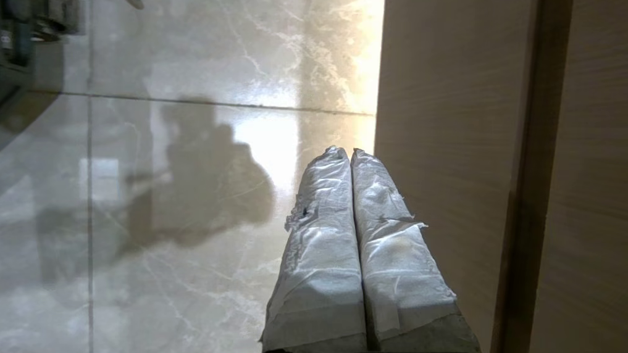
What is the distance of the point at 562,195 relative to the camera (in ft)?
0.686

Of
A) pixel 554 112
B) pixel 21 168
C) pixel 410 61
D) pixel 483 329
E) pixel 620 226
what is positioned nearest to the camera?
pixel 620 226

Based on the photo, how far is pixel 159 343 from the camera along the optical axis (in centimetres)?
66.9

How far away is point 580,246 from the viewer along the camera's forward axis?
19.5cm

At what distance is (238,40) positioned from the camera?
65.4 centimetres

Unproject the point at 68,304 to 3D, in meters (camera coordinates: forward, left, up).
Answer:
(0.637, 0.401, -0.209)

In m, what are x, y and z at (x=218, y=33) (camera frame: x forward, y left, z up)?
(0.648, 0.155, 0.232)

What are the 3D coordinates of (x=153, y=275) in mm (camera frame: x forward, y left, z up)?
(658, 269, -166)

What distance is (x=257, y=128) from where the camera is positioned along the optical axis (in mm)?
670

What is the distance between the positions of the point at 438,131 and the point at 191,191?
449 mm

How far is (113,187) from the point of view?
637 mm

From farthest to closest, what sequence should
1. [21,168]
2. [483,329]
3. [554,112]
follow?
1. [21,168]
2. [483,329]
3. [554,112]

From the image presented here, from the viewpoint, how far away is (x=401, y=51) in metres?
0.421

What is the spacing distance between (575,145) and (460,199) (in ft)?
0.358

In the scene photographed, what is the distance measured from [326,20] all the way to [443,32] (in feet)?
1.232

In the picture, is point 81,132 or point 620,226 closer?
point 620,226

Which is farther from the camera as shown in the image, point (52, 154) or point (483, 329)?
point (52, 154)

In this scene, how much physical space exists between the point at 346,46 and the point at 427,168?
391 mm

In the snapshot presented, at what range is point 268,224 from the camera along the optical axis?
68.6 cm

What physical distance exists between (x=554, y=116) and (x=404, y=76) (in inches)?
8.30

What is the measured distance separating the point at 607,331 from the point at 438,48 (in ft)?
0.809

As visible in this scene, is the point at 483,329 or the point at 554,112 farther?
the point at 483,329

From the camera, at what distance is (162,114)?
0.642 metres
